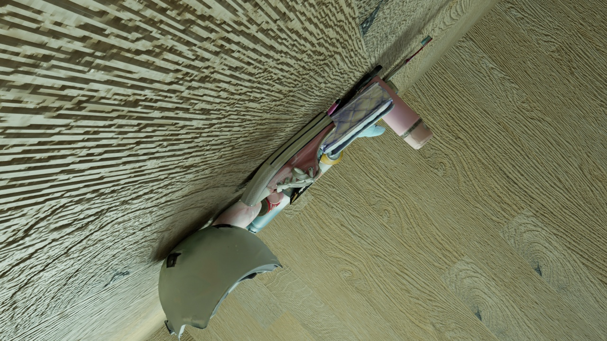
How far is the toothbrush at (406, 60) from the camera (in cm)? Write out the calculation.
Opposite edges: (384, 81), (430, 36)
Physical size parallel to the image plane: about 18.1 cm
Size in pixels = sqrt((430 - 384)^2 + (81 - 36)^2) = 64 px
Focal length: about 440 px
Distance from the camera = focal length * physical size / size in pixels = 440 * 18.1 / 64 = 124.4 cm
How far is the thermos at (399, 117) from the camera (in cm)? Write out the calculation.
Opposite edges: (366, 83), (426, 142)
Physical size parallel to the image plane: about 20.4 cm
Size in pixels = sqrt((426 - 366)^2 + (142 - 83)^2) = 84 px
Distance from the camera = focal length * physical size / size in pixels = 440 * 20.4 / 84 = 106.9 cm
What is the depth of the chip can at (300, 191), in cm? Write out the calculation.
Opposite edges: (290, 203), (336, 160)
Physical size parallel to the image plane: about 20.9 cm
Size in pixels = sqrt((336 - 290)^2 + (203 - 160)^2) = 63 px
Distance from the camera = focal length * physical size / size in pixels = 440 * 20.9 / 63 = 146.0 cm
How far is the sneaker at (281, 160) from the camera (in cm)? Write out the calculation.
Opposite edges: (326, 112), (242, 201)
Physical size parallel to the image plane: about 23.6 cm
Size in pixels = sqrt((326 - 242)^2 + (201 - 112)^2) = 122 px
Distance from the camera = focal length * physical size / size in pixels = 440 * 23.6 / 122 = 85.1 cm
